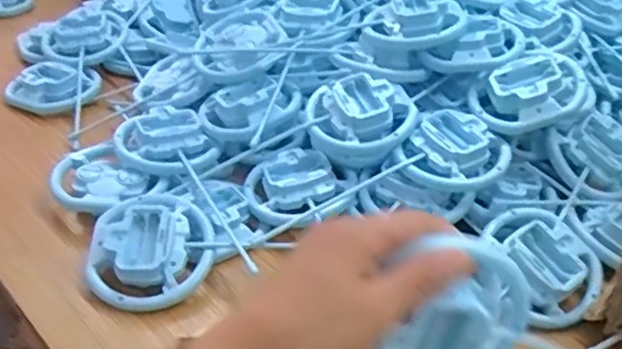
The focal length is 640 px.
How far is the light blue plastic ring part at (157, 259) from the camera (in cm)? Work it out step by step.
Endpoints: (88, 254), (214, 254)
True size: about 10.5 cm
Size in pixels = 214 - 88 = 126 px
Distance = focal length * true size / size in pixels = 640 * 10.5 / 126 = 53.3 cm
